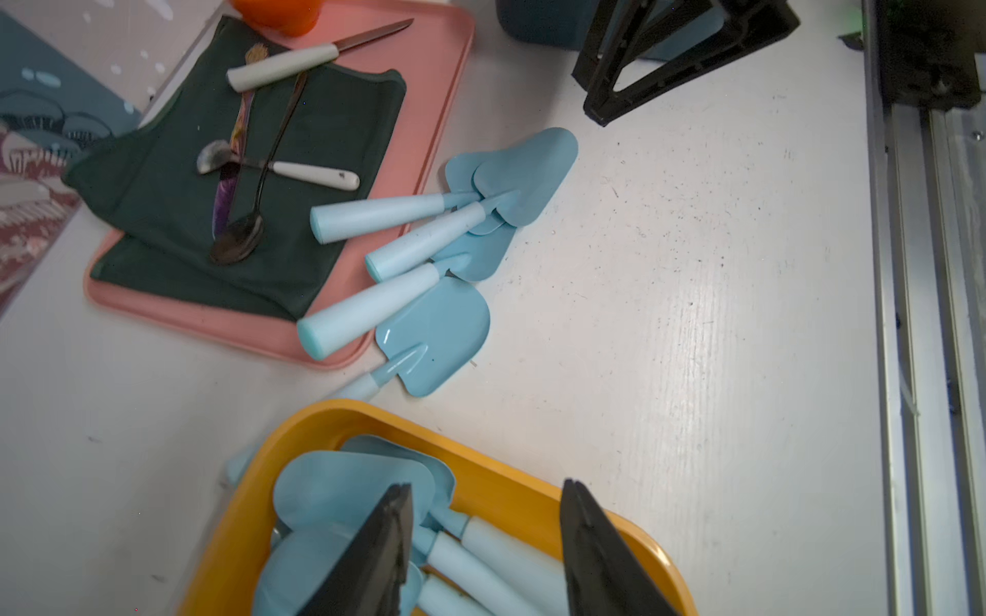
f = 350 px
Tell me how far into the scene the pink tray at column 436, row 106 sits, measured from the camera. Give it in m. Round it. The distance between the lens and the pink tray at column 436, row 106 is 0.35 m.
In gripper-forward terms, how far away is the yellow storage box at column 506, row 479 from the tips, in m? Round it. The gripper's remaining advance to be level with the yellow storage box at column 506, row 479 is 0.06 m.
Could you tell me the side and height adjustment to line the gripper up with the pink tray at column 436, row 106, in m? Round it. The lateral and vertical move bringing the gripper in line with the pink tray at column 436, row 106 is 0.05 m to the left and 0.09 m up.
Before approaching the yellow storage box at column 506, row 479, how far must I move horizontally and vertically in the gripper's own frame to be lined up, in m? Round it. To line the gripper up with the yellow storage box at column 506, row 479 in its own frame, it should move 0.01 m to the right and 0.08 m down.
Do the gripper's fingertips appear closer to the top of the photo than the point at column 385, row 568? Yes.
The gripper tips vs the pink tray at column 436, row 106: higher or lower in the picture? In the picture, the gripper tips appear lower than the pink tray at column 436, row 106.
